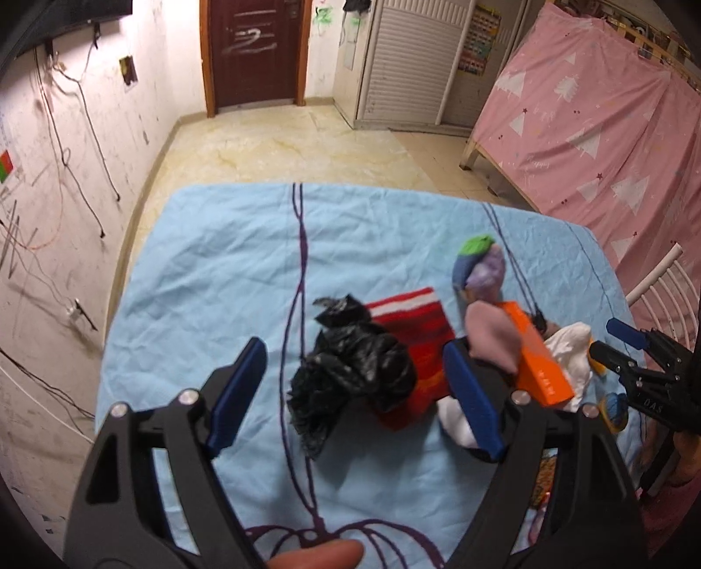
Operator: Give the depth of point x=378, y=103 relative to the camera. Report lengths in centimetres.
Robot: ~174.4 cm
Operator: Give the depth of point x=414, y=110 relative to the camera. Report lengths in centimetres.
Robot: ~185.7 cm
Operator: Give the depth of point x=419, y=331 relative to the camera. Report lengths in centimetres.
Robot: ~14.9 cm
